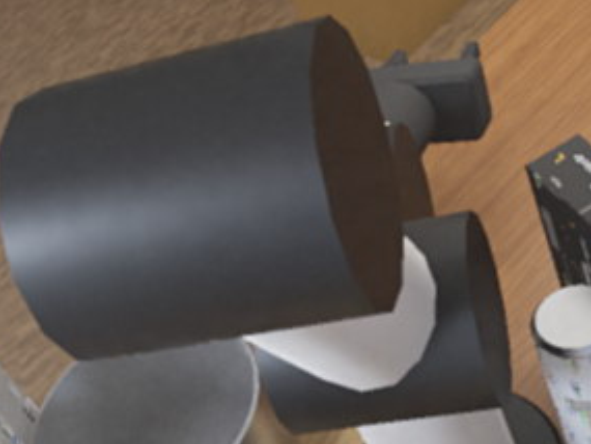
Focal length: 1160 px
Depth-wise, which is further back, the spot at 363,77 or the spot at 473,71?
The spot at 473,71
How far away does the spot at 351,438 sit from the point where this was shot?
About 32 inches
In this picture, how far from the camera is the spot at 52,349?
About 96 inches
Depth of the spot at 438,237 from the viewer?
About 23 inches
I'd like the distance from the camera to the spot at 529,382.
About 31 inches
